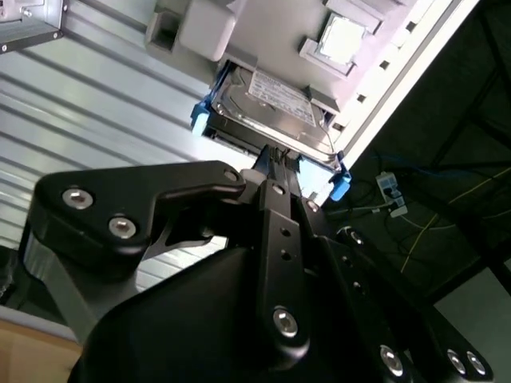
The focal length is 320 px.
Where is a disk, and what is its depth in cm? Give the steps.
Pixel: (275, 103)
Endpoints: (222, 84), (326, 135)
Apparent size = sqrt((326 - 222)**2 + (135 - 84)**2) = 116 px
True size ~ 8.9 cm
Depth = focal length * true size / apparent size = 320 * 8.9 / 116 = 24.6 cm
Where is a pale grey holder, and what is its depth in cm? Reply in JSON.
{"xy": [263, 40], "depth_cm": 31.1}
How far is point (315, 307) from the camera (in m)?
0.083
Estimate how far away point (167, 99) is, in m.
0.358
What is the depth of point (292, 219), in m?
0.124
